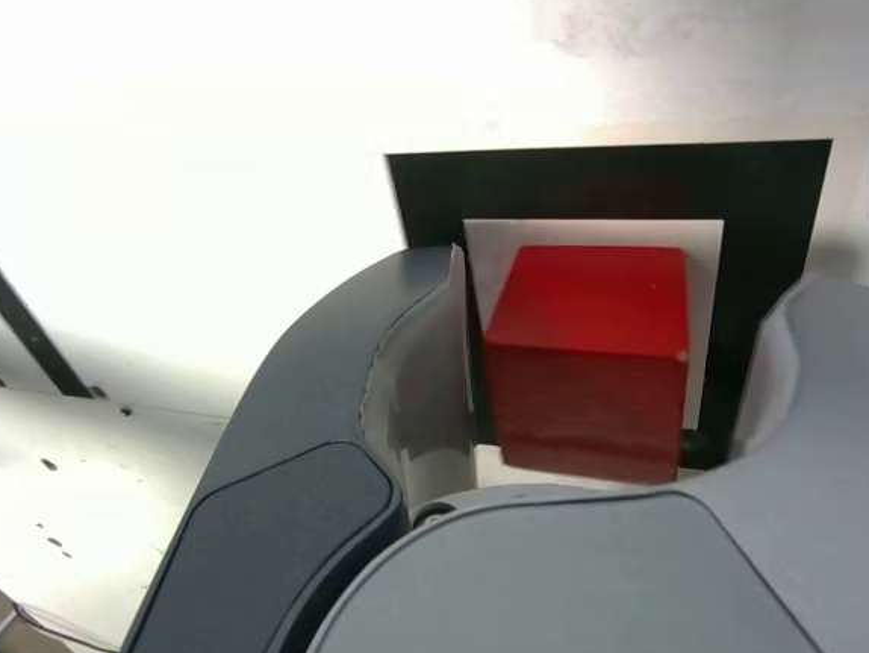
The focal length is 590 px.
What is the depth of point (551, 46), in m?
0.121
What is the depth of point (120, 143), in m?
0.168
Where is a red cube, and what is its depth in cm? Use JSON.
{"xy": [588, 337], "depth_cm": 11.9}
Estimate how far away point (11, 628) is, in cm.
326.4
